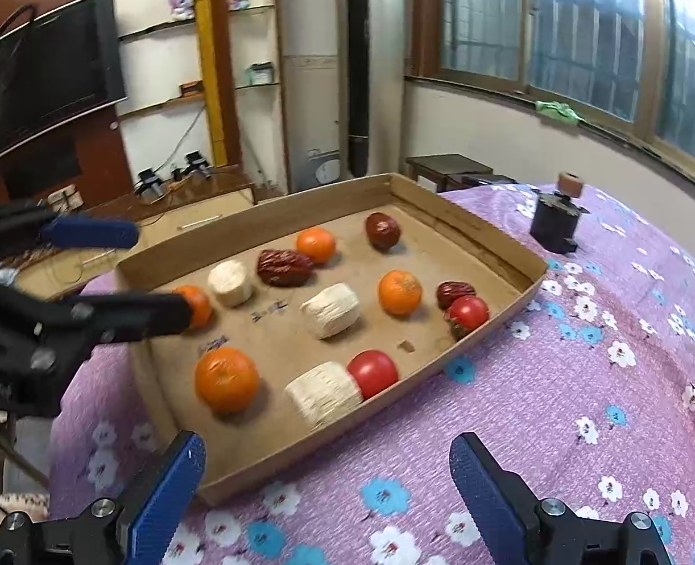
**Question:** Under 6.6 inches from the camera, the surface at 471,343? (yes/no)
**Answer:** No.

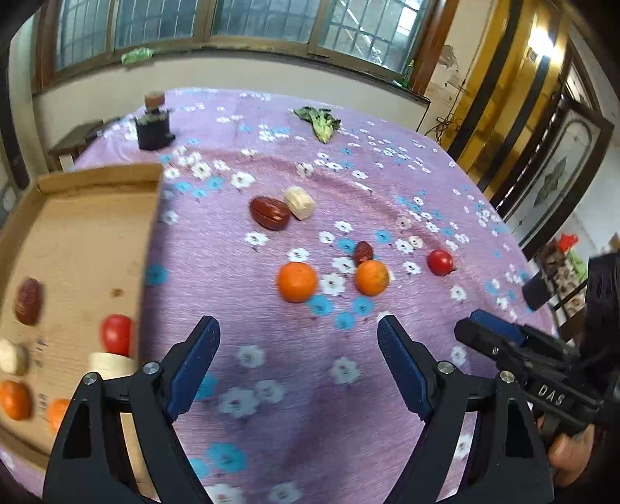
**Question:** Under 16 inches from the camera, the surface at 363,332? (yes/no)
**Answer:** Yes.

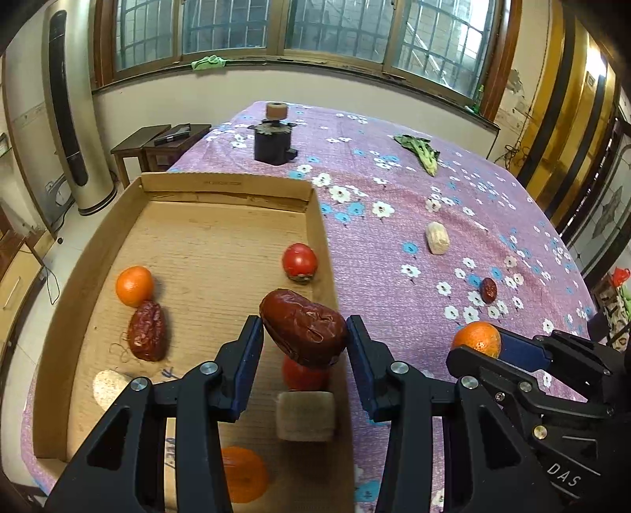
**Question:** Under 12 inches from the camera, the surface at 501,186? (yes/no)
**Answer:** No.

